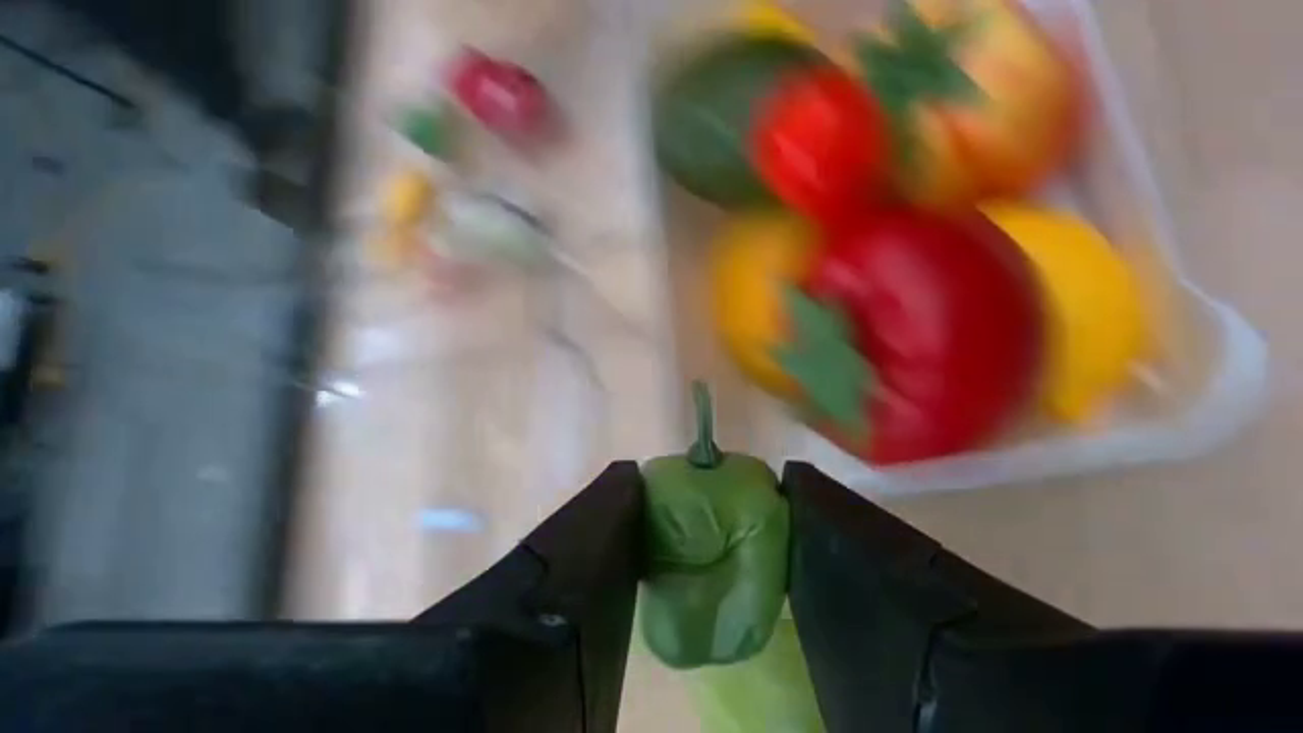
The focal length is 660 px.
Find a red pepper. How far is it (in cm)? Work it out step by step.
Location: (911, 355)
Edge pixels: (792, 336), (1041, 336)
Apparent span = 1041 - 792 = 249 px
Physical span ≈ 5.5 cm
Depth = focal length × physical span / apparent span = 660 × 5.5 / 249 = 14.6 cm
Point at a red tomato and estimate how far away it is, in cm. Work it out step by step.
Location: (821, 153)
Edge pixels: (774, 95), (872, 193)
Apparent span = √((872 - 774)² + (193 - 95)²) = 139 px
Physical span ≈ 3.3 cm
Depth = focal length × physical span / apparent span = 660 × 3.3 / 139 = 15.7 cm
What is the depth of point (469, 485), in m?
0.32
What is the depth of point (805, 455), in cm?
24.8
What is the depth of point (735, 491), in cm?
9.7
